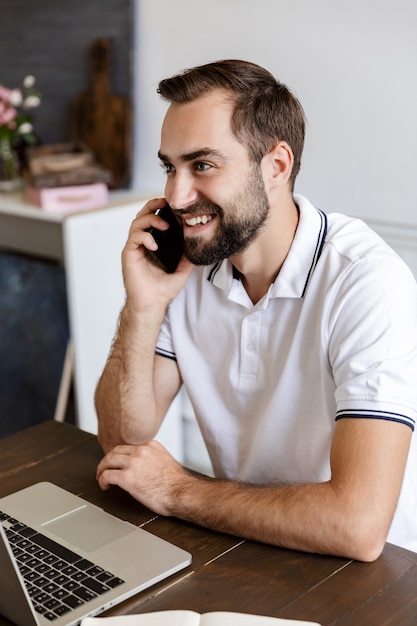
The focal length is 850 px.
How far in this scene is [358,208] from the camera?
94.3 inches

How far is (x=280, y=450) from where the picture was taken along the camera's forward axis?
1.51 m

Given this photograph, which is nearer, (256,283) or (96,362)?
(256,283)

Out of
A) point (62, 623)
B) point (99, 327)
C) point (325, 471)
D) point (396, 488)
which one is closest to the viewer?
point (62, 623)

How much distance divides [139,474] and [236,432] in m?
0.33

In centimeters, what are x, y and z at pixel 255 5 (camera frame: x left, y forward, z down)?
(-14, 246, -89)

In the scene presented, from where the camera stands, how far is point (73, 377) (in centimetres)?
293

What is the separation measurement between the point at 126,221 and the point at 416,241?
3.03ft

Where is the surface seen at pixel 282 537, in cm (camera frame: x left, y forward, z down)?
(-10, 117, 31)

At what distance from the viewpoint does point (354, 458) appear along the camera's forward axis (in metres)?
1.21

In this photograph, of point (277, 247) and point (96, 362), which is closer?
point (277, 247)

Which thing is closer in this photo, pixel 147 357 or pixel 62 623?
pixel 62 623

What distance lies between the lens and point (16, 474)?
55.7 inches

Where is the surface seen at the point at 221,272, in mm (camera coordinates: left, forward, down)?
(-24, 1596, -76)

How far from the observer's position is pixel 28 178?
279cm

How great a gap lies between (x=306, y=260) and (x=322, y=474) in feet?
1.24

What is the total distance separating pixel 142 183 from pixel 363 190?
2.95ft

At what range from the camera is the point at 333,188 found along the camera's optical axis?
2.43 m

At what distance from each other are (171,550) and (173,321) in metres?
0.59

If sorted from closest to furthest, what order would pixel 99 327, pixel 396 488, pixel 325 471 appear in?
pixel 396 488, pixel 325 471, pixel 99 327

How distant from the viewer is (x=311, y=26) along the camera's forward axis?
2352 millimetres

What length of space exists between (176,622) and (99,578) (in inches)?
5.7

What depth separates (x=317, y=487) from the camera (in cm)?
121
